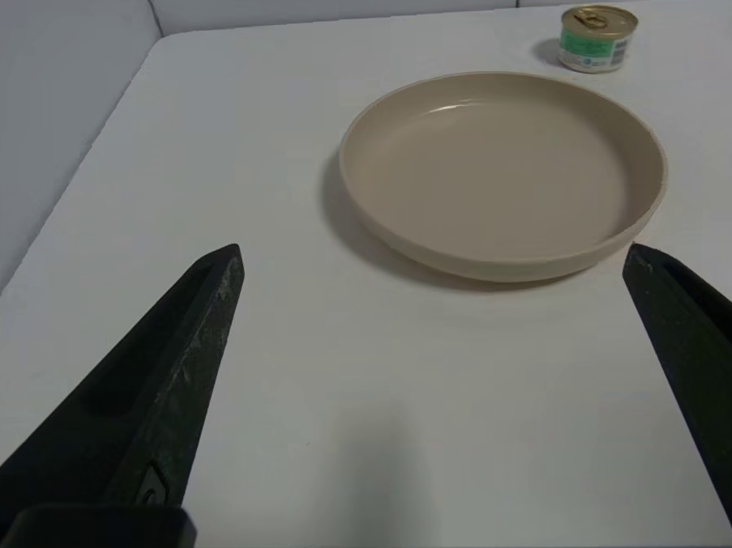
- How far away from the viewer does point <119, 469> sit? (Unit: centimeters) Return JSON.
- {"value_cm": 6.7}
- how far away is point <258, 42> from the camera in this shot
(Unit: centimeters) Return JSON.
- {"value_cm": 54.5}
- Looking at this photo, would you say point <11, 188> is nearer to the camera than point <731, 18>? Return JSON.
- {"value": true}
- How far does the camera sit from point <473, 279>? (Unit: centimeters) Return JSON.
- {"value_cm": 30.2}
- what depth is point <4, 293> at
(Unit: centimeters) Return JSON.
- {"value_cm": 33.1}
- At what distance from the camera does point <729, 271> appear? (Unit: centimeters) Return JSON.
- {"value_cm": 29.4}
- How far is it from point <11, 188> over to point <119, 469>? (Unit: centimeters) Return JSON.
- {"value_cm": 36.5}
